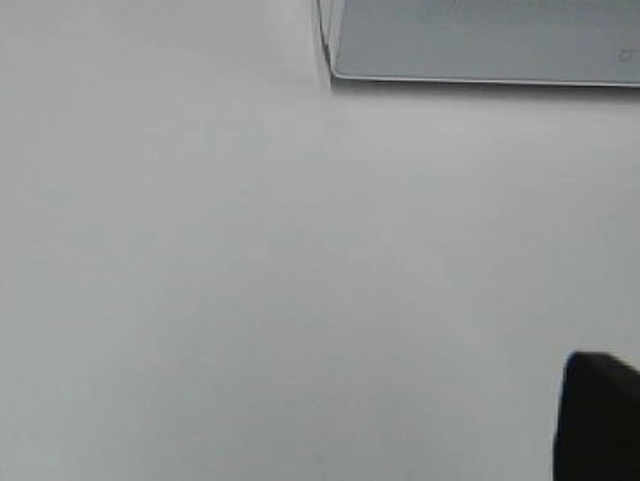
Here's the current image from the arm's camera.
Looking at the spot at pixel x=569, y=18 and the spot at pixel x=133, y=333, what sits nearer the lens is the spot at pixel x=133, y=333.
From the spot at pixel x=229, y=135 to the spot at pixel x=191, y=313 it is 12 cm.
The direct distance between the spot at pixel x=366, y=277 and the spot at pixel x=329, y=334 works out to 4 cm.
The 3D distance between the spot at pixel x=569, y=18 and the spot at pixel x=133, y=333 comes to 29 cm.
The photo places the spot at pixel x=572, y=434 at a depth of 12 cm.
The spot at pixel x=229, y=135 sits 48 cm from the camera.
